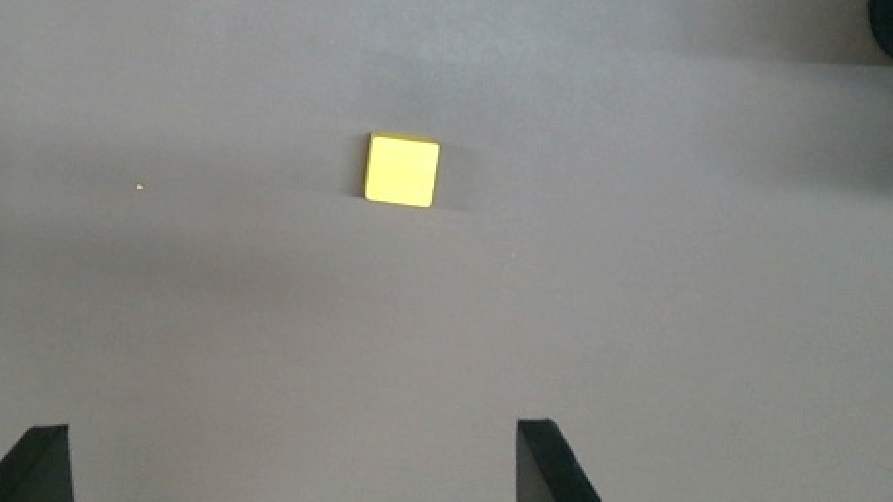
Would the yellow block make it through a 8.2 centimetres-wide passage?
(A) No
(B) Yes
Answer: B
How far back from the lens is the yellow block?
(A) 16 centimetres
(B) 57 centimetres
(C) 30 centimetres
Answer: B
